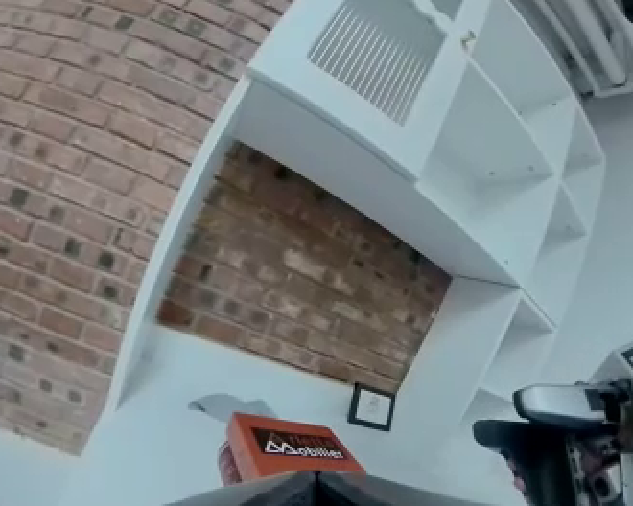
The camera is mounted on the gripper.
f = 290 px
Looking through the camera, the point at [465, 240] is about 57.4 cm away.
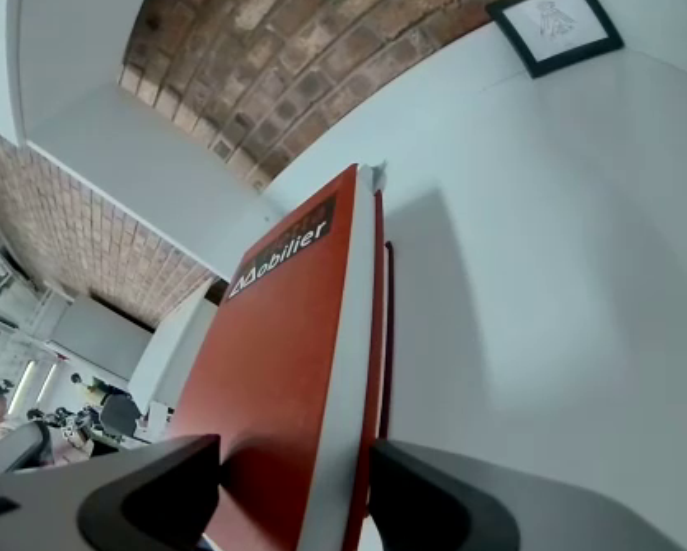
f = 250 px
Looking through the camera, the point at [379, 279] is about 13.5 cm away.
